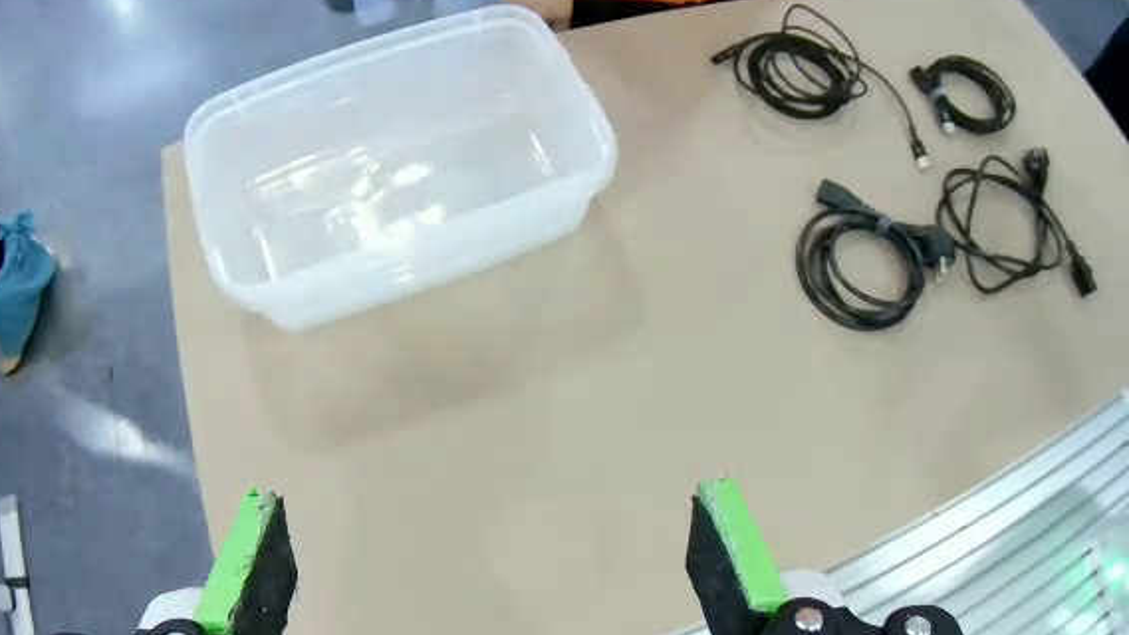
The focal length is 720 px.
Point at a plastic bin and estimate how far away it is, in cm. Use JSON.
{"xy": [417, 155], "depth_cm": 67.6}
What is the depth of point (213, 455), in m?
0.57
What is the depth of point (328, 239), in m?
0.64
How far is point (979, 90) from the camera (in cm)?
71.7
